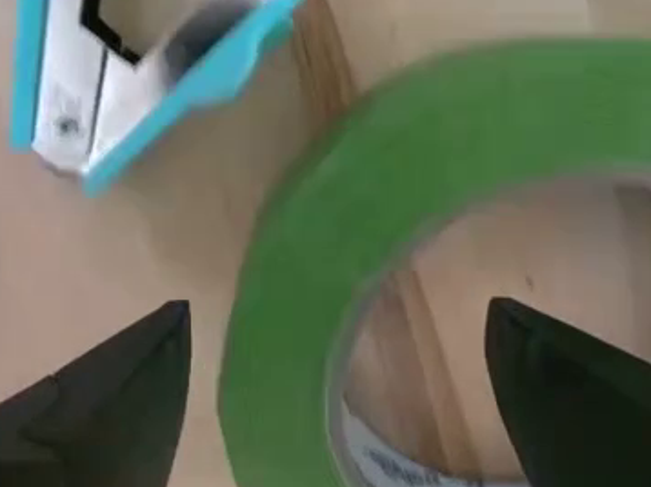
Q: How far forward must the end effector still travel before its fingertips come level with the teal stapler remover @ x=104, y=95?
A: around 0.5 centimeters
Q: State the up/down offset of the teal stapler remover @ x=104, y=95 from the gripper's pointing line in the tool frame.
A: 4.1 centimeters up
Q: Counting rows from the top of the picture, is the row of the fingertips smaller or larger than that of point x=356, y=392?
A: smaller
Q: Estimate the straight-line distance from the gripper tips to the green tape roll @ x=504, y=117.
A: around 4.6 centimeters
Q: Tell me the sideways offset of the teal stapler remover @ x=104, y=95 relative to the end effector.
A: 4.2 centimeters left
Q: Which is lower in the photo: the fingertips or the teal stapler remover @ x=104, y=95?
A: the fingertips
